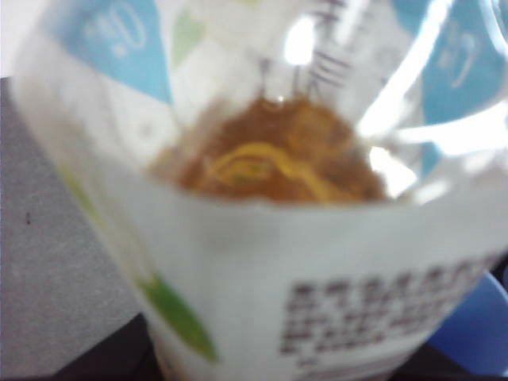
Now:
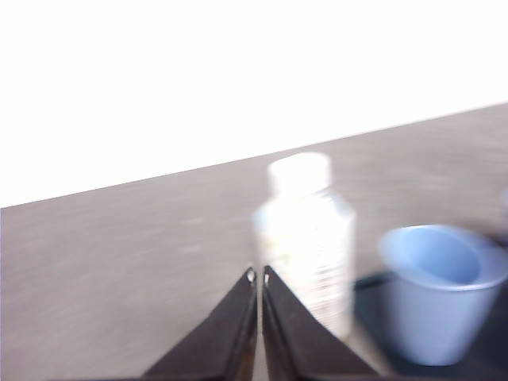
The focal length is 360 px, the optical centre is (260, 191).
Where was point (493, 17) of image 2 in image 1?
out of view
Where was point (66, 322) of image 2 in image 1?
out of view
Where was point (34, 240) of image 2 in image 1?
out of view
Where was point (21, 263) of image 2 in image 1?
out of view
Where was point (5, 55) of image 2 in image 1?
out of view
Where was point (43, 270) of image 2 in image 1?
out of view
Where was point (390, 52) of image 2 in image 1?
out of view
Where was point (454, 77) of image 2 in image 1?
out of view
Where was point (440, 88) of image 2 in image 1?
out of view
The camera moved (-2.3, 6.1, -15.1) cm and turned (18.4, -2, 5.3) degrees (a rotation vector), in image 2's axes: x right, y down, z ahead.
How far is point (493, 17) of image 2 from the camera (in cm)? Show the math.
In image 1: out of view, so can't triangulate
Depth ~ 79.9 cm
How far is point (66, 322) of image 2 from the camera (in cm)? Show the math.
In image 1: out of view, so can't triangulate
Depth ~ 41.4 cm
